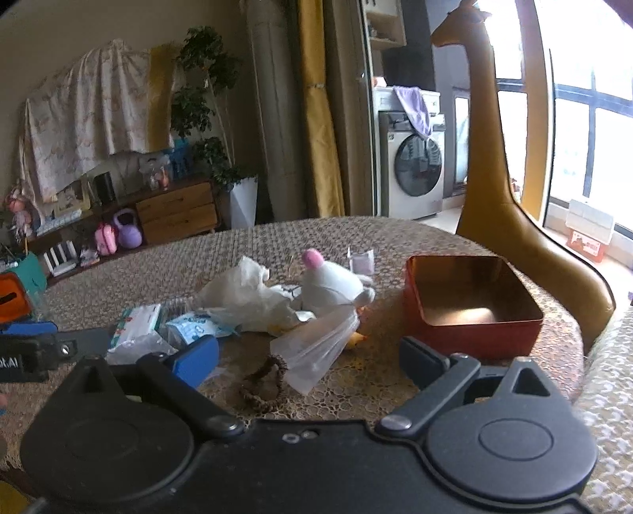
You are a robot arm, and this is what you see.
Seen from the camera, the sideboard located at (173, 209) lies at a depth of 162 cm.
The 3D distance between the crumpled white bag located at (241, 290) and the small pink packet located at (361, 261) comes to 21 cm.
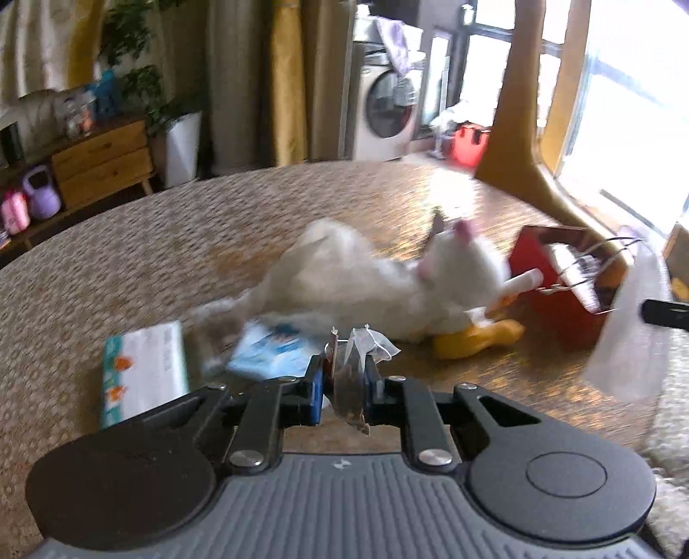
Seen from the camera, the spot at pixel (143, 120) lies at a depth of 113 cm.
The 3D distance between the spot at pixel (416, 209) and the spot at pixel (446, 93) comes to 230 cm.
